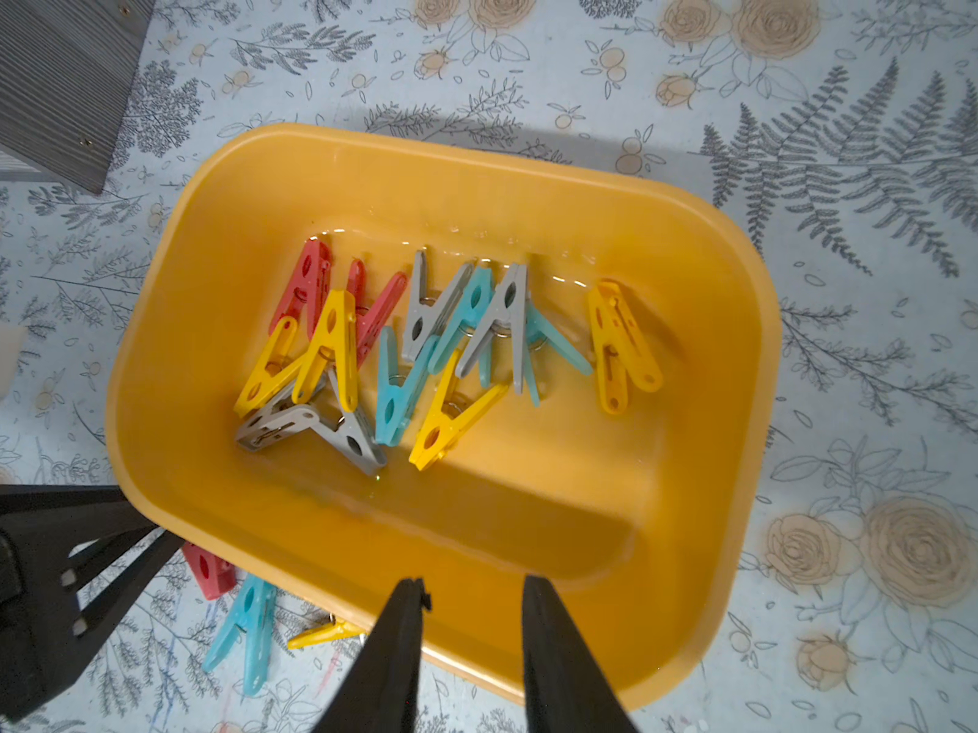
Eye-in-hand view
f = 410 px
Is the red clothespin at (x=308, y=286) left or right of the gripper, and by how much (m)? Something like 0.091 metres to the left.
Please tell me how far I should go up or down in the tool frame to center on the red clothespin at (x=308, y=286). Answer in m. It's 0.024 metres up.
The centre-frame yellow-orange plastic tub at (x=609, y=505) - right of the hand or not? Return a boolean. true
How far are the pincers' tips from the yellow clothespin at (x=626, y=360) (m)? About 0.122 metres straight-line.
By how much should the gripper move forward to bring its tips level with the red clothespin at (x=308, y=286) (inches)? Looks like 6.2 inches.
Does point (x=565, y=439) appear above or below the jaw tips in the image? Point (x=565, y=439) appears above the jaw tips in the image.
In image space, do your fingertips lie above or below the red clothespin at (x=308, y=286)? In the shot, the fingertips are below the red clothespin at (x=308, y=286).
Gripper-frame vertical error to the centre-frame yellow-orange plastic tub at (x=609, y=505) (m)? Shift 0.049 metres down.
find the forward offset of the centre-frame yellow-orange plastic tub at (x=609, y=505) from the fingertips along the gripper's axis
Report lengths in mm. It's 80 millimetres.
